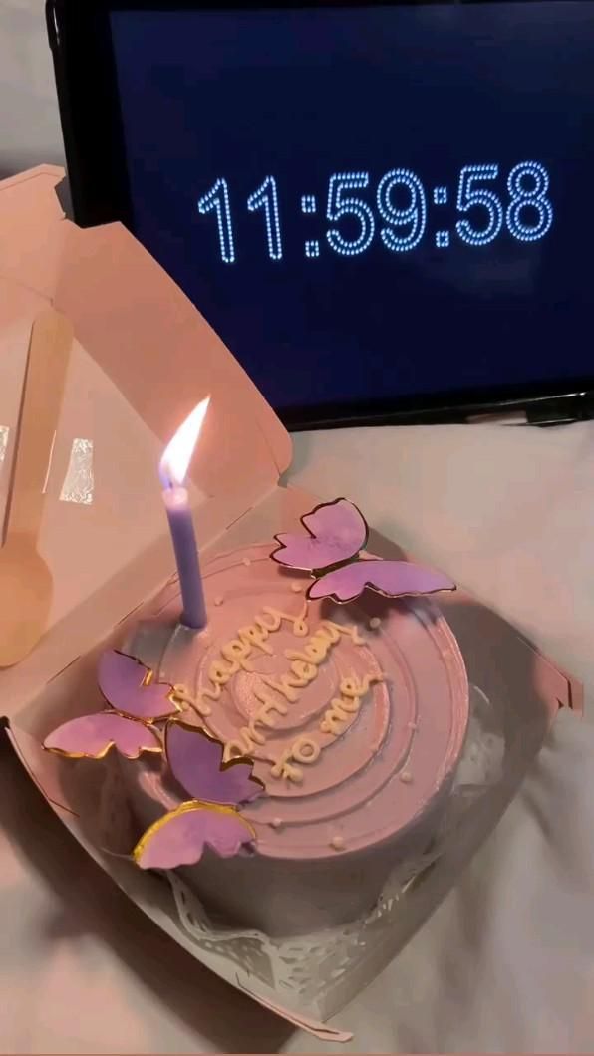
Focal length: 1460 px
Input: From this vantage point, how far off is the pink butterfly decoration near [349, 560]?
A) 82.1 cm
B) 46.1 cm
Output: B)
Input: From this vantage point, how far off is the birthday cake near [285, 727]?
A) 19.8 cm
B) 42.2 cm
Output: B)
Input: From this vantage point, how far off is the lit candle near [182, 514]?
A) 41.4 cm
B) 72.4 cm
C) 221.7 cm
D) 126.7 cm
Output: A)
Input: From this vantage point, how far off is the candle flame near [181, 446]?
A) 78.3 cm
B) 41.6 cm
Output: B)
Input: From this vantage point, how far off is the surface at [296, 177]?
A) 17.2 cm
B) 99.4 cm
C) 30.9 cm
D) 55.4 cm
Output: D)
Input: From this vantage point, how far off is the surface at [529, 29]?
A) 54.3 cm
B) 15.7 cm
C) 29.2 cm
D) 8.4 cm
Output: A)
